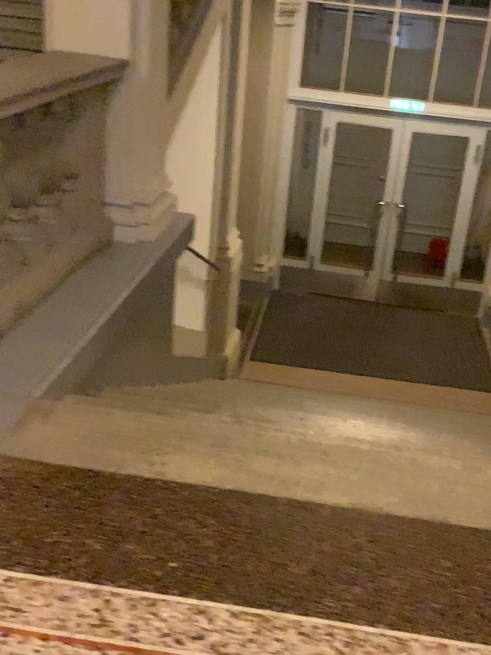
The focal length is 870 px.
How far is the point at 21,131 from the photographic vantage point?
354 cm

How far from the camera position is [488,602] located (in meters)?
2.07

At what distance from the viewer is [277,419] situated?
307 centimetres

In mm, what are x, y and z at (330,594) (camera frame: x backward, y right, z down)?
(-2071, 203, 640)

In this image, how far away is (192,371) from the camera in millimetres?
4671

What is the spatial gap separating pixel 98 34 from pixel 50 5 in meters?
0.29

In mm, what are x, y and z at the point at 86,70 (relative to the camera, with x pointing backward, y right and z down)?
(-3725, -674, -1093)

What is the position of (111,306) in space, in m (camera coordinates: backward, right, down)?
(-3.61, -0.55, -0.09)

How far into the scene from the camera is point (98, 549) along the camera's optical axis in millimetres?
2171

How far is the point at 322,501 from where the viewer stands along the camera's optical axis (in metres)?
2.42

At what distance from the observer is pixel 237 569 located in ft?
7.00

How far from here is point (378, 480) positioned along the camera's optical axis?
2545 mm

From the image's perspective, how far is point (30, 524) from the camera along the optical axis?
7.34ft

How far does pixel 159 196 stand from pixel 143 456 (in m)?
2.45
